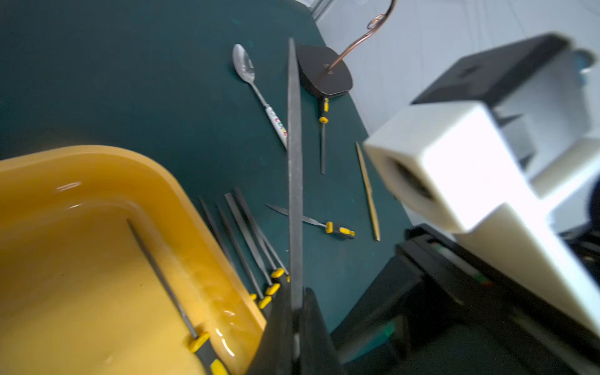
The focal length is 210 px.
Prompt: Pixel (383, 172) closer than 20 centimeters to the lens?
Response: yep

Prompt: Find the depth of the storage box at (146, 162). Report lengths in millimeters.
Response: 151 millimeters

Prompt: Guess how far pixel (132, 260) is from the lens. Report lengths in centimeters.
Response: 17.7 centimeters

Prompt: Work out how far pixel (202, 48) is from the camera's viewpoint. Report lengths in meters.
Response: 0.307 meters

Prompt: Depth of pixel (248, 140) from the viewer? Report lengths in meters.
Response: 0.303 meters

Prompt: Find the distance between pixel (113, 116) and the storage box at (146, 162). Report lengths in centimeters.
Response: 10.6 centimeters

